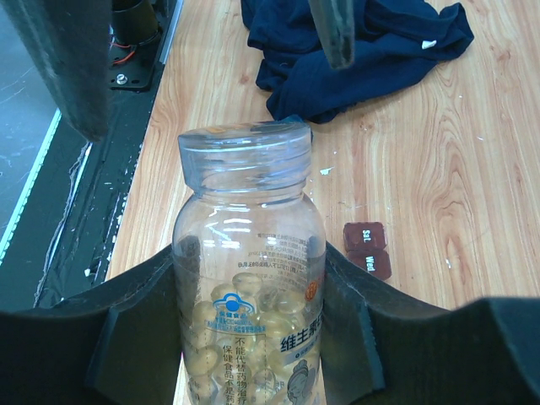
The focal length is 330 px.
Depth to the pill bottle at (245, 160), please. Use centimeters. Its depth is about 8.3 cm.
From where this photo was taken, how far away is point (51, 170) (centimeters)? It's roughly 39.5 cm from the lens.
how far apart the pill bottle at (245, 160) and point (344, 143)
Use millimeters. Around 333 mm.
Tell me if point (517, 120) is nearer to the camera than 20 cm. No
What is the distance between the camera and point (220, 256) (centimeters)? 8.9 cm from the camera.
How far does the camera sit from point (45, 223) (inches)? I'd say 14.5 in.
